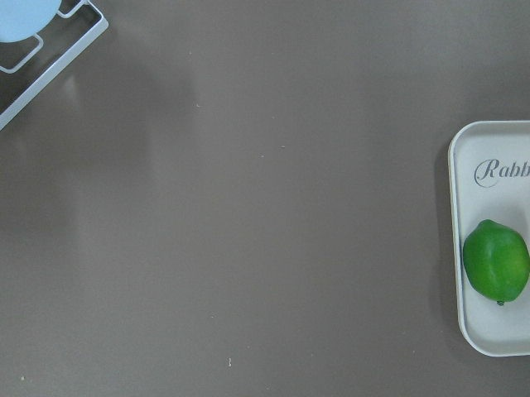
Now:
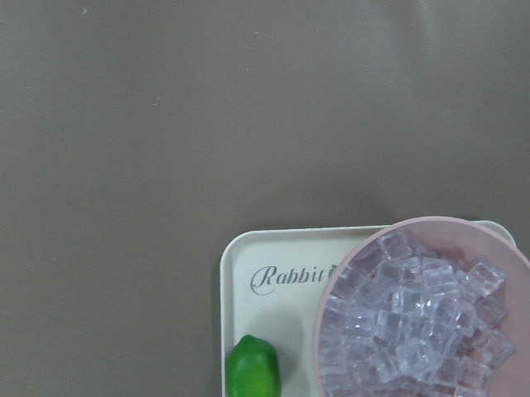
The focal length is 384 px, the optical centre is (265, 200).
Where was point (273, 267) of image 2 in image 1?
[496, 160]
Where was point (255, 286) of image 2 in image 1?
[479, 178]
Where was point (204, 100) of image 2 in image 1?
out of view
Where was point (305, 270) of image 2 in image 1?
[527, 164]
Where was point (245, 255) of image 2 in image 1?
[468, 148]
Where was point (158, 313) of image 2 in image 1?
[386, 201]
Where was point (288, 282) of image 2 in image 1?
[511, 175]
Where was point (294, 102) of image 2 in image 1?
out of view
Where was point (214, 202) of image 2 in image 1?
[435, 96]
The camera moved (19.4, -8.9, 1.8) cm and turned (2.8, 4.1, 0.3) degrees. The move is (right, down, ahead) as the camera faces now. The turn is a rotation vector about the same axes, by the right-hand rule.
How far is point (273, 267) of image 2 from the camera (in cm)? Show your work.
In image 1: (496, 160)
Lens distortion: small
Corrected for the turn = (496, 160) rotated by (-2.8, -4.1, -0.3) degrees = (459, 179)
Shift in x = 459 - 273 = 186 px
Pixels from centre = 459 - 265 = 194 px
Depth = (focal length × move right - pixels from centre × move ahead) / shift = (384 × 19.4 - 194 × 1.8) / 186 = (7449.6 - 349.2) / 186 = 7100.4 / 186 = 38.2 cm
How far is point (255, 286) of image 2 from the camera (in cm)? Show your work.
In image 1: (479, 178)
Lens distortion: small
Corrected for the turn = (479, 178) rotated by (-2.8, -4.1, -0.3) degrees = (444, 196)
Shift in x = 444 - 255 = 189 px
Pixels from centre = 444 - 265 = 179 px
Depth = (focal length × move right - pixels from centre × move ahead) / shift = (384 × 19.4 - 179 × 1.8) / 189 = (7449.6 - 322.2) / 189 = 7127.4 / 189 = 37.7 cm
